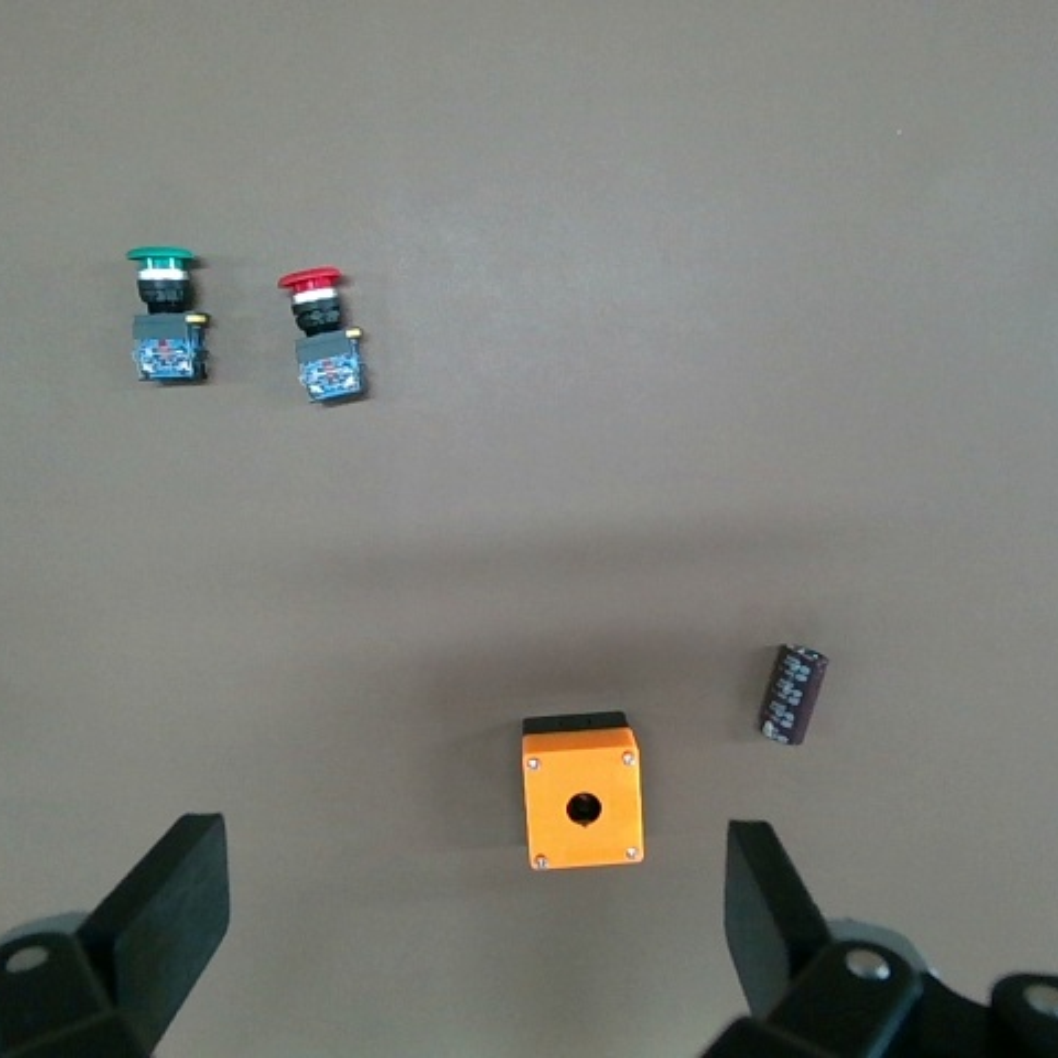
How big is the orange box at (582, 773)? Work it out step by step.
Real span ≈ 9.7 cm
Endpoints: (579, 714), (587, 865)
Span in pixels = √((587 - 579)² + (865 - 714)²) = 151 px
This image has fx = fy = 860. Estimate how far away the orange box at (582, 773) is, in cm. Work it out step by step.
Distance from the camera = focal length · real span / span in pixels = 860 · 9.7 / 151 = 55.2 cm
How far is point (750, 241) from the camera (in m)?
0.542
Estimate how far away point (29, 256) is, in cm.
53.2
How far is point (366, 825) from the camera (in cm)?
59.6
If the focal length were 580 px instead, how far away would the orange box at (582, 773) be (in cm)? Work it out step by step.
Distance from the camera = focal length · real span / span in pixels = 580 · 9.7 / 151 = 37.3 cm
